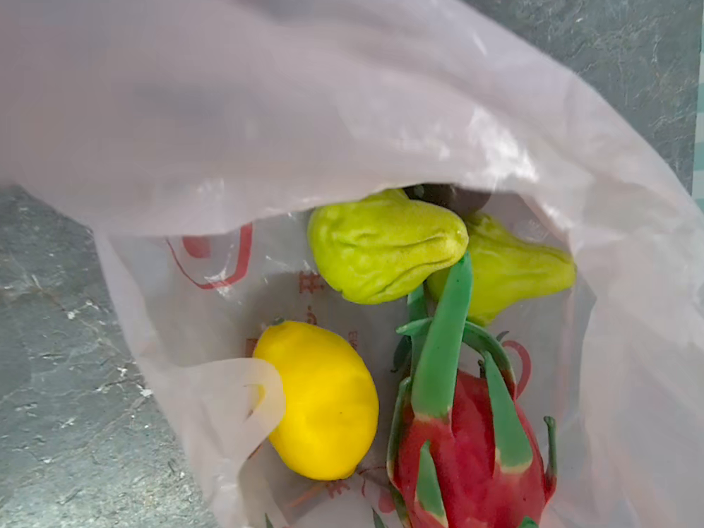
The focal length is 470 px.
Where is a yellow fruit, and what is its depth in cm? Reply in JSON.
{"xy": [322, 435], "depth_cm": 23.0}
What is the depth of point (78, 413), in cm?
22.5
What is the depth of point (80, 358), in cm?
22.3
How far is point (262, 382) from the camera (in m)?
0.205
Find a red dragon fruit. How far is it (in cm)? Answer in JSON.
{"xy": [472, 479], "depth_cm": 26.2}
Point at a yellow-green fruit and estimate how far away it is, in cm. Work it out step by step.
Location: (383, 241)
Endpoints: (316, 263), (464, 226)
Size in pixels = sqrt((464 - 316)^2 + (263 - 226)^2) = 153 px
Actual size: about 8.0 cm
Depth = focal length * actual size / size in pixels = 470 * 8.0 / 153 = 24.6 cm
